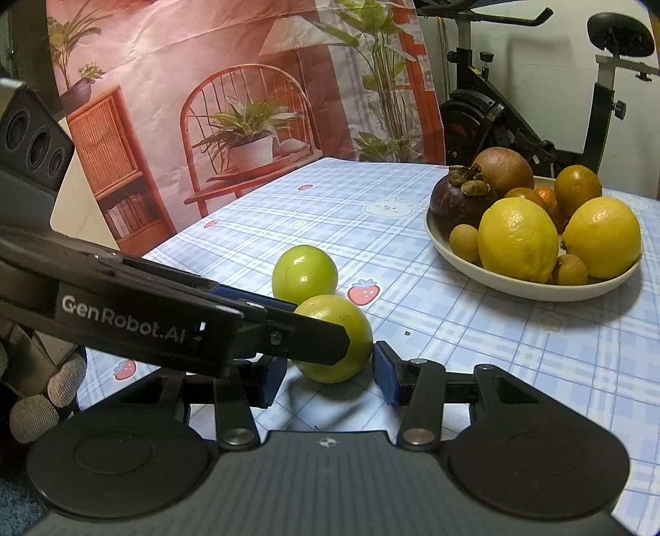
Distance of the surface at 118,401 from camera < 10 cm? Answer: yep
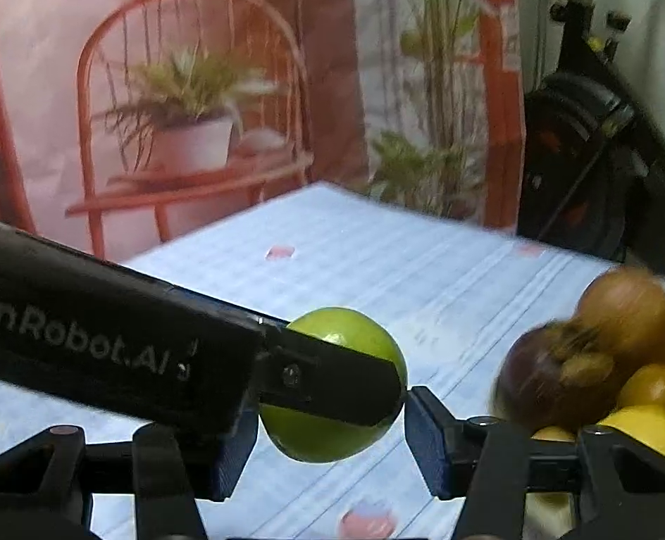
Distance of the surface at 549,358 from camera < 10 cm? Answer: nope
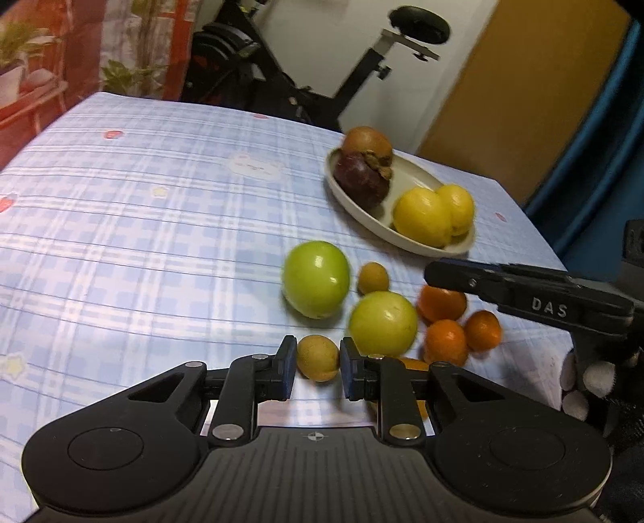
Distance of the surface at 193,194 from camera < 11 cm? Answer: nope
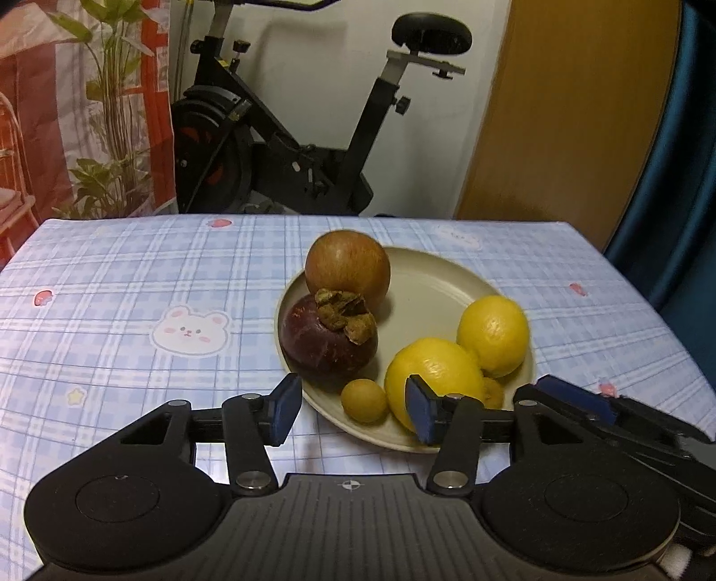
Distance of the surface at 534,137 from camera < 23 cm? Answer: nope
